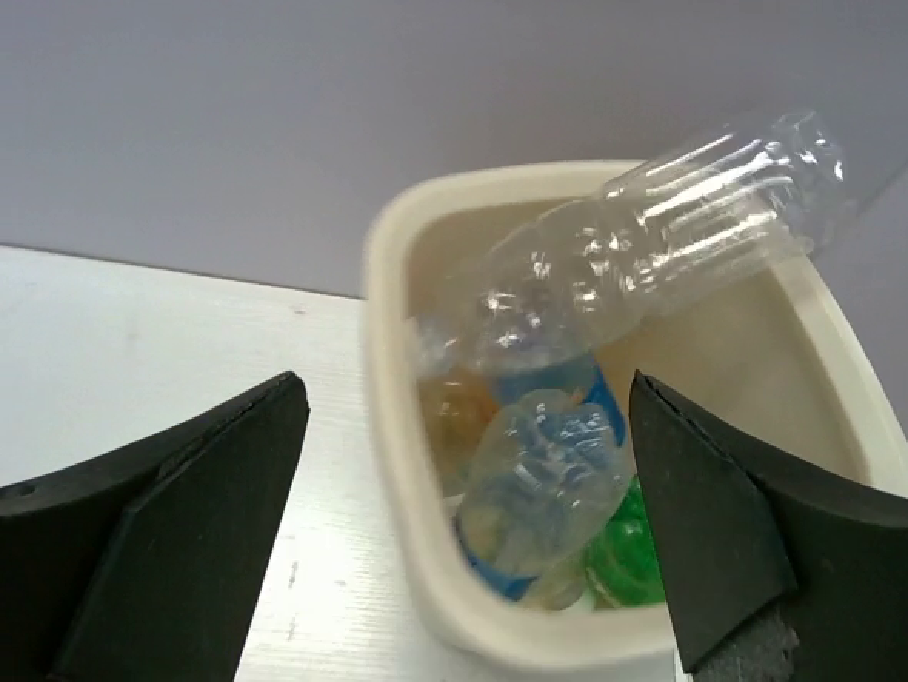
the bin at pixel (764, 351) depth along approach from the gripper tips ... 10 cm.
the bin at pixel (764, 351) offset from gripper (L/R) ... Right by 14 cm.
